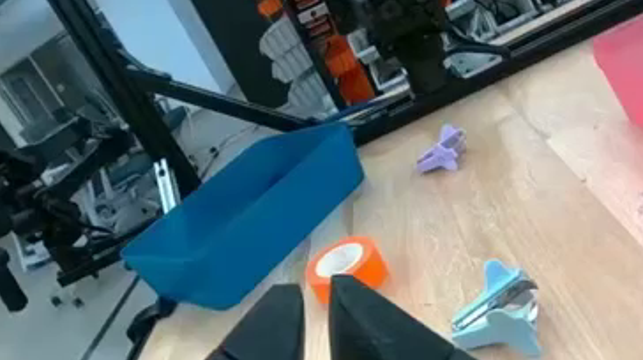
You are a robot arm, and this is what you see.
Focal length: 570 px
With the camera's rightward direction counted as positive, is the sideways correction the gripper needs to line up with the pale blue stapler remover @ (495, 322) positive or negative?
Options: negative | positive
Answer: positive
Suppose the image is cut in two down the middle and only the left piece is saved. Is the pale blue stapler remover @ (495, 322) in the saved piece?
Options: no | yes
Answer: no
